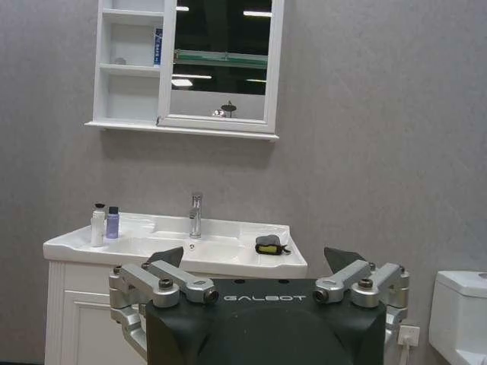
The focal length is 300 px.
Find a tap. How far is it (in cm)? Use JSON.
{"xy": [195, 213], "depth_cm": 117.5}
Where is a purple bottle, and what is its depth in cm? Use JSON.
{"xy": [112, 218], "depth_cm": 111.7}
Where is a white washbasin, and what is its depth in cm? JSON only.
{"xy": [224, 251], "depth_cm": 118.4}
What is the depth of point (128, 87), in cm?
129.6
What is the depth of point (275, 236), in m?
1.163
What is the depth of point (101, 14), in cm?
118.6
